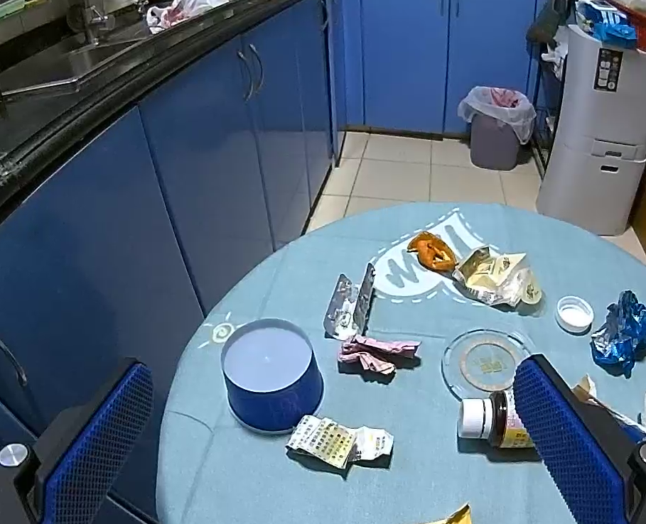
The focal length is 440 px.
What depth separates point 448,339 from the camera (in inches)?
15.25

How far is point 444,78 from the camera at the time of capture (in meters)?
1.745

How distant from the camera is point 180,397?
0.355 metres

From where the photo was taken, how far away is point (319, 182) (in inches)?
62.45

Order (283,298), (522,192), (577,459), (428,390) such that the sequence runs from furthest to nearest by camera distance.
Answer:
(522,192) > (283,298) > (428,390) > (577,459)

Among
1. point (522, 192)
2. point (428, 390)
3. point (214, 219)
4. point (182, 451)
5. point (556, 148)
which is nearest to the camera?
point (182, 451)

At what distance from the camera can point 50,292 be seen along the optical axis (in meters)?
0.403

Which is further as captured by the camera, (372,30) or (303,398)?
(372,30)

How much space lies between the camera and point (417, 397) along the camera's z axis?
345 mm

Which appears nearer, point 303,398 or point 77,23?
point 303,398

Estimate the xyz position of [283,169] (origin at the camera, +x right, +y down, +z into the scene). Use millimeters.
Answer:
(-106, -251, 1167)

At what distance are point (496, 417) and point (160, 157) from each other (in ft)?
1.766

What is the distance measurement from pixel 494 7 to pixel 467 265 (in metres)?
1.571

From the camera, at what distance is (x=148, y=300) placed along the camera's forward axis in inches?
23.69

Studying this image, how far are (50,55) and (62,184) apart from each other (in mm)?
619

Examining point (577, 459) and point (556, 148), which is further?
point (556, 148)

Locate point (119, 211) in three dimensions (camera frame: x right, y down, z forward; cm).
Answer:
(-26.0, -6.2, 51.3)

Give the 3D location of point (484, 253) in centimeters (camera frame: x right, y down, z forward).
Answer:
(16.8, -0.8, 43.6)

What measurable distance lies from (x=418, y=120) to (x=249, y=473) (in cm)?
187.1

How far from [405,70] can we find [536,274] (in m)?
1.584

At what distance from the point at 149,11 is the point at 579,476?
4.280ft

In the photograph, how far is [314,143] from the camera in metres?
1.476

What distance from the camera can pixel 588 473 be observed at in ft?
0.221
